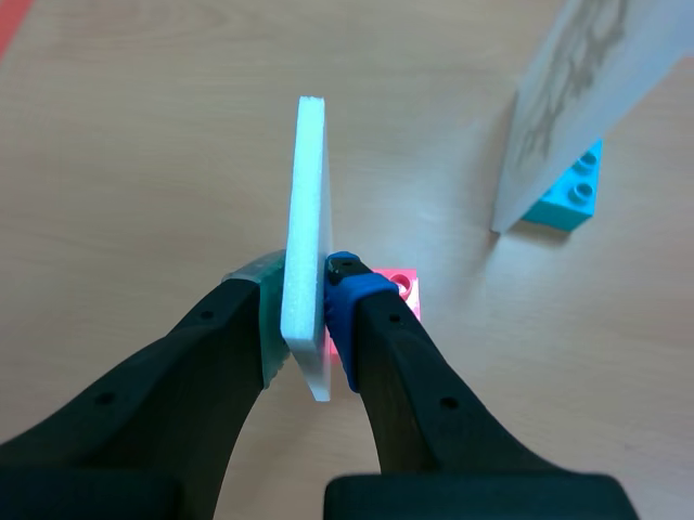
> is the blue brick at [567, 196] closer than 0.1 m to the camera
no
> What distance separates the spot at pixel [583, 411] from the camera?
0.180 m
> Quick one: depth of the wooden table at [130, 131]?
0.224 m
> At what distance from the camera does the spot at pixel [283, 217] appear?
0.209 m
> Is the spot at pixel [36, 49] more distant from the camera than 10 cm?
yes
